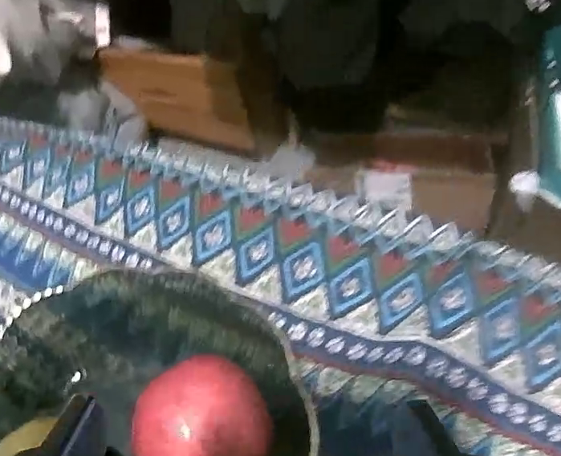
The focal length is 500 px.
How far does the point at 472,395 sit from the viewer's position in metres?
0.245

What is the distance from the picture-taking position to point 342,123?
2.635 ft

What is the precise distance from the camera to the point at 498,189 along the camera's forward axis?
2.031 feet

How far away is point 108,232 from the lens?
0.387 metres

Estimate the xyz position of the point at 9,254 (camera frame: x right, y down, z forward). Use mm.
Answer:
(-241, 20, 395)

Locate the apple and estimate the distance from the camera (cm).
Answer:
(202,424), 20.3 cm

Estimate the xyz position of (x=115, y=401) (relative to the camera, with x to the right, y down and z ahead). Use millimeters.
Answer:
(-107, 111, 294)

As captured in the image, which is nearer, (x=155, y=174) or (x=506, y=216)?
(x=155, y=174)

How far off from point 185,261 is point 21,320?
0.127m

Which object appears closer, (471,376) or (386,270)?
(471,376)

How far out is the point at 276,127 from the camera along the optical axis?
0.913m

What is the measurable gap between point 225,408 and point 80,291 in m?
0.153

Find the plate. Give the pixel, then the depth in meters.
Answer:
(106, 323), 0.313 meters

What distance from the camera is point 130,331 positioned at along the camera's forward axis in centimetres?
31.2

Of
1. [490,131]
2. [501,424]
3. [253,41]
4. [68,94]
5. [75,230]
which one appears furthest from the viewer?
[68,94]

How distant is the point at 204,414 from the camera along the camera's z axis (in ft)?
0.673

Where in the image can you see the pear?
(18,444)

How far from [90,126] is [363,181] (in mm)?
516

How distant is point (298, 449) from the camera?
0.212 m

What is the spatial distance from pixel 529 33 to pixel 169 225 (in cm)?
42.5
